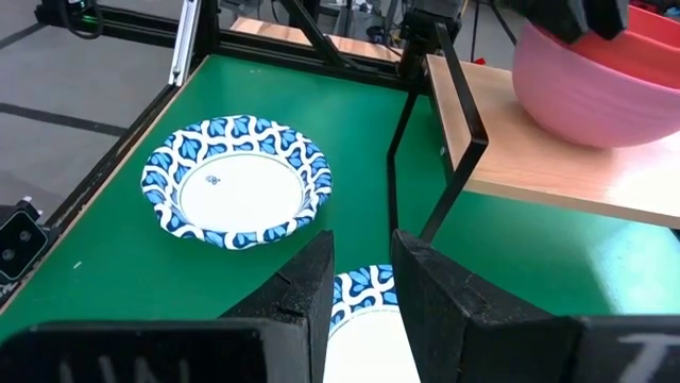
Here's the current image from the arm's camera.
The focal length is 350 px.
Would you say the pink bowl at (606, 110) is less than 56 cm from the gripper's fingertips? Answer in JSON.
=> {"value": true}
